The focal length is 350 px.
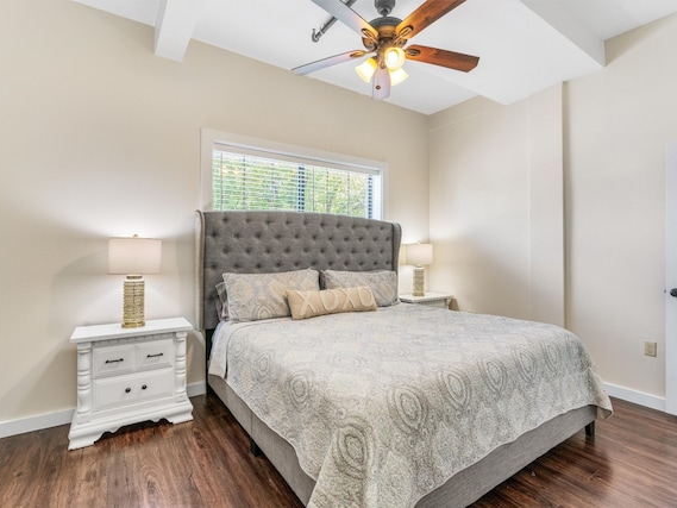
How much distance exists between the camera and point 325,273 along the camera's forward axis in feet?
10.5

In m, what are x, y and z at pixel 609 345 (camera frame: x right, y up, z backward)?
(2.32, -0.78, -2.89)

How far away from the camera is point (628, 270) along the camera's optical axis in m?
2.76

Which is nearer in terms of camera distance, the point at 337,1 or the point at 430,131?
the point at 337,1

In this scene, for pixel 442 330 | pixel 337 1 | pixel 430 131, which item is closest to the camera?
pixel 337 1

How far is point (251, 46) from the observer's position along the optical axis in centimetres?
307

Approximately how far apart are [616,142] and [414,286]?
229 cm

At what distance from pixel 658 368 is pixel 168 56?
180 inches

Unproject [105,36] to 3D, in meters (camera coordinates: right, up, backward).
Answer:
(-1.72, 1.61, -2.67)

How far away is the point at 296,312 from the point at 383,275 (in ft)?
3.73

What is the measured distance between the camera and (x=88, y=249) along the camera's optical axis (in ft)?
8.55

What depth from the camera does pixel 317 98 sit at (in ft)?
11.8

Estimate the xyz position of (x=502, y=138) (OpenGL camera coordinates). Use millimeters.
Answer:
(1771, 1240, -3680)

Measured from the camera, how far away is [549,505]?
160 cm

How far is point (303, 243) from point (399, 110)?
2179 millimetres

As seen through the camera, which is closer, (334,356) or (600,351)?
(334,356)

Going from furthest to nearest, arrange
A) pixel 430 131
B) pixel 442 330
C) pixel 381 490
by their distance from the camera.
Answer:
pixel 430 131
pixel 442 330
pixel 381 490

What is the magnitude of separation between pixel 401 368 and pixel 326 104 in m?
3.02

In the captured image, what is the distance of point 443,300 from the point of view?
4062 millimetres

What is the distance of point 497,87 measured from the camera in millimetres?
3259

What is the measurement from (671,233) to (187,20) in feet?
12.4

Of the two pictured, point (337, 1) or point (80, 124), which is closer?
point (337, 1)

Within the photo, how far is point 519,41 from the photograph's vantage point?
2.55 metres
